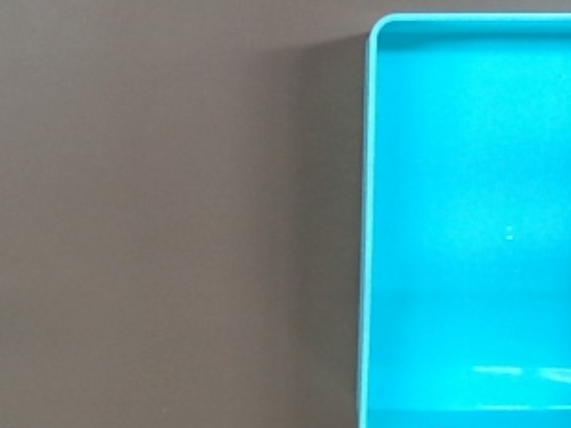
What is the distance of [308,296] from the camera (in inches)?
22.48

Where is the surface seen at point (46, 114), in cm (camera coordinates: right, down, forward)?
(-17.8, -7.4, 53.3)

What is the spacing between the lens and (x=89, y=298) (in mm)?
569

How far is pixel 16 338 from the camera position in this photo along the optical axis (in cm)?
57.6

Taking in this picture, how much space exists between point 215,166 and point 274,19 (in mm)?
116

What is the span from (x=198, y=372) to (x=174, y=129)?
0.640 feet

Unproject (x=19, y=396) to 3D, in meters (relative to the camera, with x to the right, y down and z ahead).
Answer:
(-0.215, 0.147, 0.588)

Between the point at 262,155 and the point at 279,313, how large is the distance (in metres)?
0.126

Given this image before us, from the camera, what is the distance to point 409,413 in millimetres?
590

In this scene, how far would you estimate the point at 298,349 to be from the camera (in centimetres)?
58.2

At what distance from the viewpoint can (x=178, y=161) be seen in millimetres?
544

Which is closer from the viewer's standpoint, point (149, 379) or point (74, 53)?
point (74, 53)

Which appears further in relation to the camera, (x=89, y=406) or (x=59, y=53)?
(x=89, y=406)

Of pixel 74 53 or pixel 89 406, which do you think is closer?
pixel 74 53

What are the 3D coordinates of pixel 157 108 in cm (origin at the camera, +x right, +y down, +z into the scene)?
(-9.5, -7.8, 53.4)

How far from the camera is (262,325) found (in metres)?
0.576

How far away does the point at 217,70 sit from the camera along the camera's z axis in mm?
528

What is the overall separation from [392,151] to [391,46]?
78 mm

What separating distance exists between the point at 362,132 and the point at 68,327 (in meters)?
0.274

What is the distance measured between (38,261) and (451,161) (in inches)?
12.75

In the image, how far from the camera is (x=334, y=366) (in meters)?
0.585
